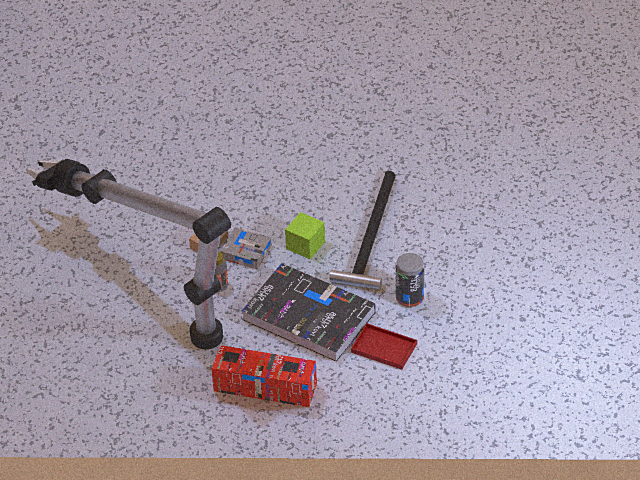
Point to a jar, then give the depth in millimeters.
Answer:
(409,280), 5234 millimeters

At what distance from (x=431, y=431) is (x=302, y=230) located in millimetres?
582

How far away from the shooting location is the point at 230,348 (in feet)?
16.852

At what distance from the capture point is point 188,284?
5.114 m

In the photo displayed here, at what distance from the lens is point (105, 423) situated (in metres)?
5.101

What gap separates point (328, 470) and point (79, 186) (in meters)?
3.537

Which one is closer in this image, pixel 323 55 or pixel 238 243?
pixel 238 243

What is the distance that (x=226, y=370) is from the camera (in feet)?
16.717

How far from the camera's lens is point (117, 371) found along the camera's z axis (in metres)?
5.198

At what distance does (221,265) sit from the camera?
5300mm

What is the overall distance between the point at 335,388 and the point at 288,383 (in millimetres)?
122

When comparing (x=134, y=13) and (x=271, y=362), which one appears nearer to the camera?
(x=271, y=362)

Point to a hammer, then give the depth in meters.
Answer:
(367, 243), 5.399 meters

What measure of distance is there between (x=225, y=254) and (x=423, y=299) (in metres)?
0.445

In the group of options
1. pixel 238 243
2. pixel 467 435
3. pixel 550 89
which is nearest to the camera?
pixel 467 435

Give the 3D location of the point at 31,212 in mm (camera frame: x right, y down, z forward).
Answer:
(-640, -61, 5529)

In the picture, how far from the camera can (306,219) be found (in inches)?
212.72

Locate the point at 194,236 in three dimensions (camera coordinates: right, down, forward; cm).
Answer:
(-27.3, -0.8, 542.0)

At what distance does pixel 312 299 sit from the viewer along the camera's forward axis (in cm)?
528.3
